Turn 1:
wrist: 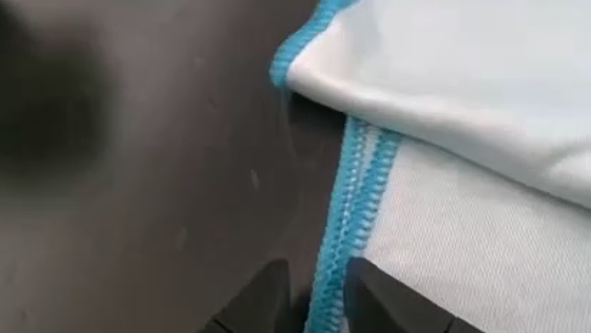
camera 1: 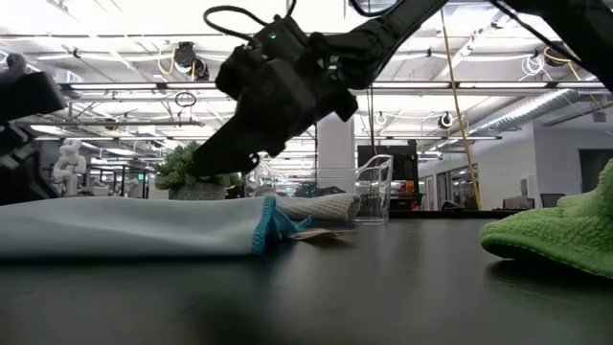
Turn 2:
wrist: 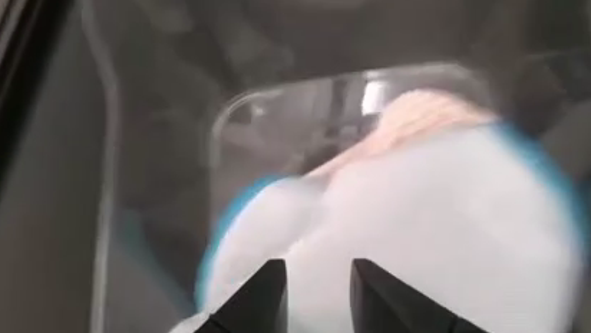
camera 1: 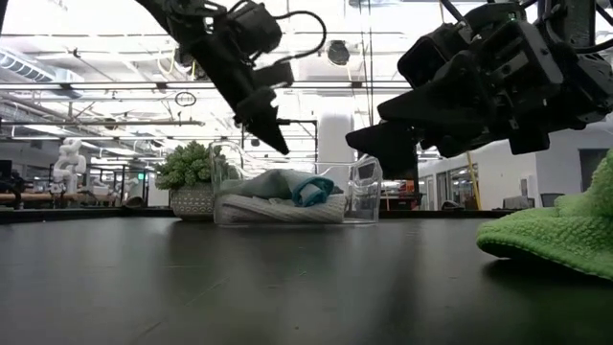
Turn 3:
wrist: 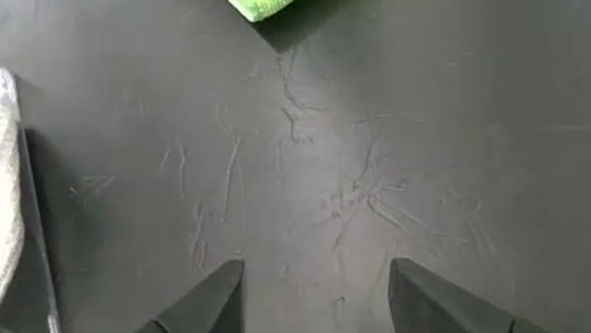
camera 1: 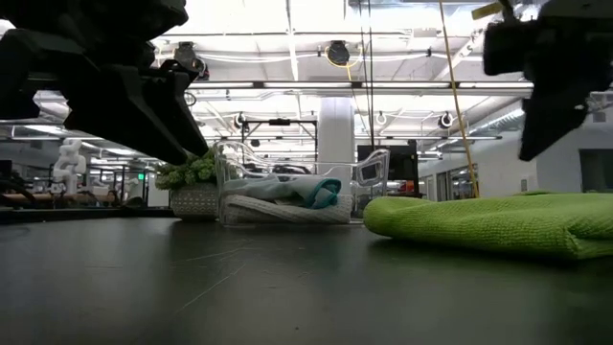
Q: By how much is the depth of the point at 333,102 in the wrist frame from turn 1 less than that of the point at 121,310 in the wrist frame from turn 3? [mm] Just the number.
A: 67
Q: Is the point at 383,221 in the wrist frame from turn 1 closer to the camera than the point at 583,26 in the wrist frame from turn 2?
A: Yes.
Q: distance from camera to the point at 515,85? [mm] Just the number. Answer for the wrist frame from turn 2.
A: 239
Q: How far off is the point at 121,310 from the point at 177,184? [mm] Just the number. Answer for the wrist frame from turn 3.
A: 62
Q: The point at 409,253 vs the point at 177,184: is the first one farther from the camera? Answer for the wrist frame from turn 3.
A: No.
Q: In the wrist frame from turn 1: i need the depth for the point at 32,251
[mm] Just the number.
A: 141
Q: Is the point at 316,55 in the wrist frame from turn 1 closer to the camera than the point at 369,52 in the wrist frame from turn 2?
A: Yes.
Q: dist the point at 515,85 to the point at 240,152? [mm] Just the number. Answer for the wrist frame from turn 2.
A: 144
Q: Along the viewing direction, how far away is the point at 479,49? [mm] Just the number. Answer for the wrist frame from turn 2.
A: 250
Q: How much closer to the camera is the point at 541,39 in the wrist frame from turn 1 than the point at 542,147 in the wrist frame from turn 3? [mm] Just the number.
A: 45
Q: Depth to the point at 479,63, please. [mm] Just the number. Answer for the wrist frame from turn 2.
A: 247
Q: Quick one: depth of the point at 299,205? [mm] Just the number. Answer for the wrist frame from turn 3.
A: 190
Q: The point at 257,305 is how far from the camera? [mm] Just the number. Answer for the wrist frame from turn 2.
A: 78
